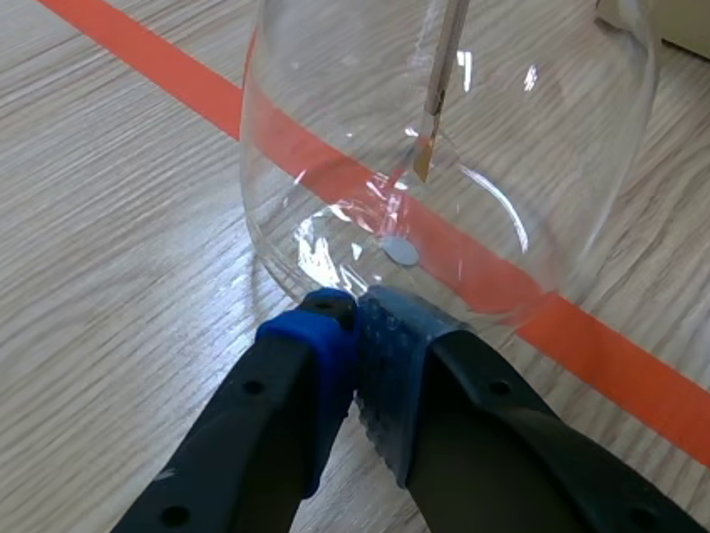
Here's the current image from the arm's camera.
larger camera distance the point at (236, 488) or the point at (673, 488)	point at (673, 488)
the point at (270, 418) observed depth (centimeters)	8
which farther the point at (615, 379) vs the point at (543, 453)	point at (615, 379)
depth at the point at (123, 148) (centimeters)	22
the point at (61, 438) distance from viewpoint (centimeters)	15
